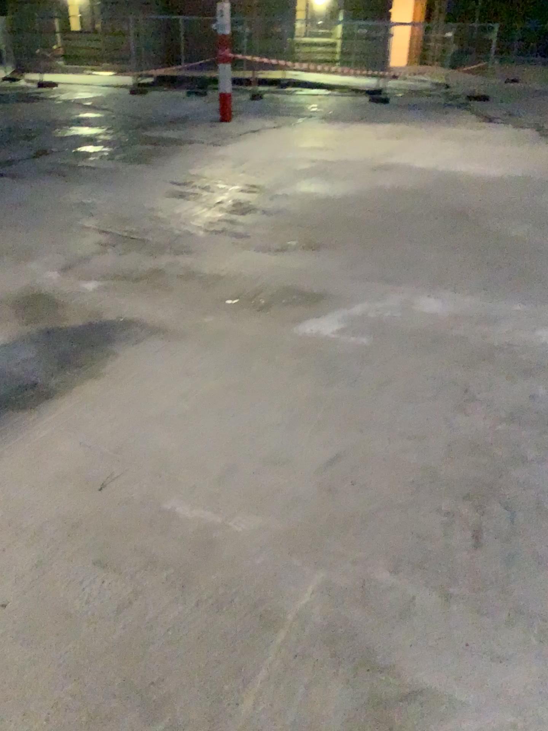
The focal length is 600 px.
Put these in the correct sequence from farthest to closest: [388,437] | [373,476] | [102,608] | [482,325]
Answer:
1. [482,325]
2. [388,437]
3. [373,476]
4. [102,608]

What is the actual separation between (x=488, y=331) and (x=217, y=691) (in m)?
2.61

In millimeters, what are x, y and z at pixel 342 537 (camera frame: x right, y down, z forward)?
(221, 569, 1916)

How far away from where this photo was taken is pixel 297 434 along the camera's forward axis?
244 centimetres

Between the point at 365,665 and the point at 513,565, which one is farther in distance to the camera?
the point at 513,565

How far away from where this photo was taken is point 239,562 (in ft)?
5.93

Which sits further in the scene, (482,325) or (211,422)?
(482,325)

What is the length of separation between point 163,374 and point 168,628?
1418 mm

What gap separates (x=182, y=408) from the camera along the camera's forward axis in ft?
8.46

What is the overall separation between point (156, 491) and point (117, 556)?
311 millimetres

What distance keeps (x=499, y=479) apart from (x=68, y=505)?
60.3 inches

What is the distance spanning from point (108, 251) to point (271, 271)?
1.20 m

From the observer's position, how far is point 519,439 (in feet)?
8.13

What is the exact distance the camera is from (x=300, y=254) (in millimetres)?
4473

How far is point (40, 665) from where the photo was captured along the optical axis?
1.51m

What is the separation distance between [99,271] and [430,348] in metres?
2.23

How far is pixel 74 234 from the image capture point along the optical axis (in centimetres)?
461

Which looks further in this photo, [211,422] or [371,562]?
[211,422]

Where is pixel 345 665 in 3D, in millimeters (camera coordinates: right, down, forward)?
(182, 771, 1511)

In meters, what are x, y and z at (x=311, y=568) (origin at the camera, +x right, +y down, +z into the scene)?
(0.11, 0.63, 1.80)

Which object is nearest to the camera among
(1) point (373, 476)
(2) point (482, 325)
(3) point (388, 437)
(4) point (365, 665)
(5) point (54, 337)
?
(4) point (365, 665)

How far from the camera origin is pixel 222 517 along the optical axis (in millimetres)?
1983

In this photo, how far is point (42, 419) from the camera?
2.48 meters
